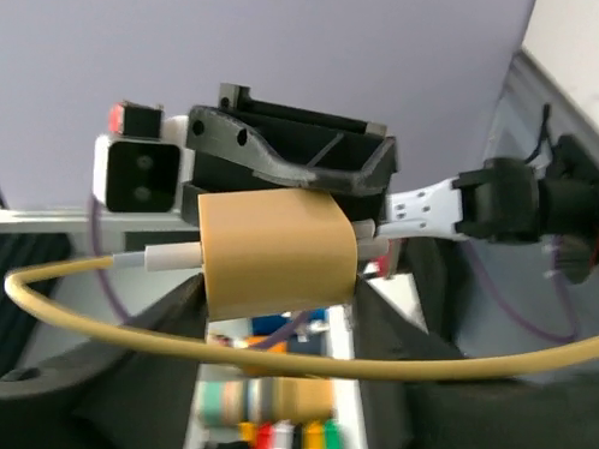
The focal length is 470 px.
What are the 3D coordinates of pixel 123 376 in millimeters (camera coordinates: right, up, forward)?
(-29, -25, 77)

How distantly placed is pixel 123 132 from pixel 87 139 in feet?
1.98

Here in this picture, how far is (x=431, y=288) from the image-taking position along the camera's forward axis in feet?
3.38

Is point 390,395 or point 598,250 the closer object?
point 390,395

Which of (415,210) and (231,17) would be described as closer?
(415,210)

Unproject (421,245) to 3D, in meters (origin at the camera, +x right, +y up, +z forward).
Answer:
(0.293, -0.051, 1.141)

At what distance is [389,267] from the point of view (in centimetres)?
159.4

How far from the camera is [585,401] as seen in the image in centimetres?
3.2

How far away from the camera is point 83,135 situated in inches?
30.70

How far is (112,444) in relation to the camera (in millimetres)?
73

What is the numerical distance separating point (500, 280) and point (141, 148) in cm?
66.3

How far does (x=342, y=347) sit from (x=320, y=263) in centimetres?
270.4

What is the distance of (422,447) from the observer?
6.1 cm

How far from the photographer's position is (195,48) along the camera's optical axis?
2.253ft

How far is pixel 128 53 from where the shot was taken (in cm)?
69.1

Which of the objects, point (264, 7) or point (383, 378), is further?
point (264, 7)

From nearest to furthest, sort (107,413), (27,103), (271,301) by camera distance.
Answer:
(107,413)
(271,301)
(27,103)

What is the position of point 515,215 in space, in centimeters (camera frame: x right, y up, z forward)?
(21.1, 0.9, 46.3)

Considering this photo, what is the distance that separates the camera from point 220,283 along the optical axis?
0.419 feet

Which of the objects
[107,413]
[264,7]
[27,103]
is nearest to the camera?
[107,413]

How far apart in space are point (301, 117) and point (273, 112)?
0.065 feet

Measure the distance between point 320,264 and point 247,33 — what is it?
2.029 ft

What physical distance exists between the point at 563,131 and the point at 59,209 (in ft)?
2.75
